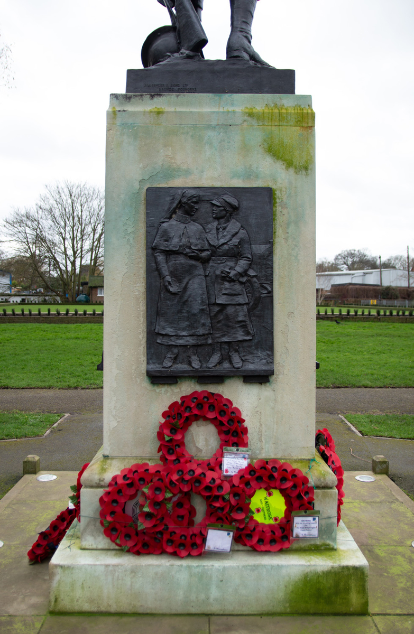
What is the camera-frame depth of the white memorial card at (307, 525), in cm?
260.2
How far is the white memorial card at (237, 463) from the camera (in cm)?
270.5
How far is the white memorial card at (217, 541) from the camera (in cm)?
255.3
